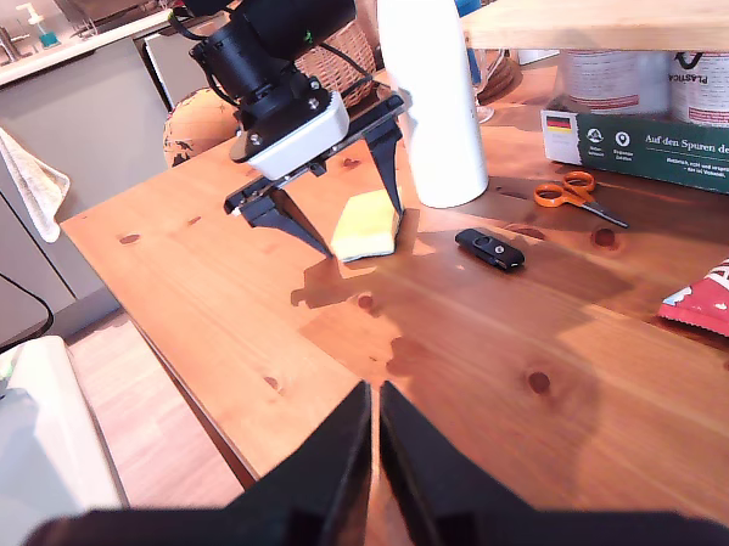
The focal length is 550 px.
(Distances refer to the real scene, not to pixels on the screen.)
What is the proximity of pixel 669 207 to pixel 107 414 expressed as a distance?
1.64m

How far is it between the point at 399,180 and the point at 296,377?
30.2cm

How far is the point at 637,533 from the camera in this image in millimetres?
54

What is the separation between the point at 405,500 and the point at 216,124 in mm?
1017

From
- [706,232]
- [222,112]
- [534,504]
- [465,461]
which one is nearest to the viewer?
[465,461]

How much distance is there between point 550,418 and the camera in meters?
0.30

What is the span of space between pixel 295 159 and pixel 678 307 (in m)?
0.26

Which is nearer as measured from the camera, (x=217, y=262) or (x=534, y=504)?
(x=534, y=504)

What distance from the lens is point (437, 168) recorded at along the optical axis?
51.4 centimetres

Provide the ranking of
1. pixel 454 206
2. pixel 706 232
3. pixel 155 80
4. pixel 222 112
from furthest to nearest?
pixel 155 80, pixel 222 112, pixel 454 206, pixel 706 232

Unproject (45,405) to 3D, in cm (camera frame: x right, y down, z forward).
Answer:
(-26.7, 11.1, 46.5)

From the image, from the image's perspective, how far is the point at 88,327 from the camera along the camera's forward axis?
2.12 m

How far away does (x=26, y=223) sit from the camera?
6.108 ft

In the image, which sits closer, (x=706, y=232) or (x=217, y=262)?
(x=706, y=232)

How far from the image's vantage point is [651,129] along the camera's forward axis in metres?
0.45

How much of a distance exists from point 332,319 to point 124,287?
0.28m

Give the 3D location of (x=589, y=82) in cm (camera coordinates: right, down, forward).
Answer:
(18.9, -16.1, 47.0)

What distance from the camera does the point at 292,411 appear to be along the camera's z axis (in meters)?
0.36

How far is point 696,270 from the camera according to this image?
14.43 inches

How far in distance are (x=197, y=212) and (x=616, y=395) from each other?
56.4 centimetres

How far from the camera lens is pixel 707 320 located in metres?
0.32

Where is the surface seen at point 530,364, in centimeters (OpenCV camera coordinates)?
(10.2, 5.6, 34.0)

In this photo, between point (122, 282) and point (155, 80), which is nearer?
point (122, 282)
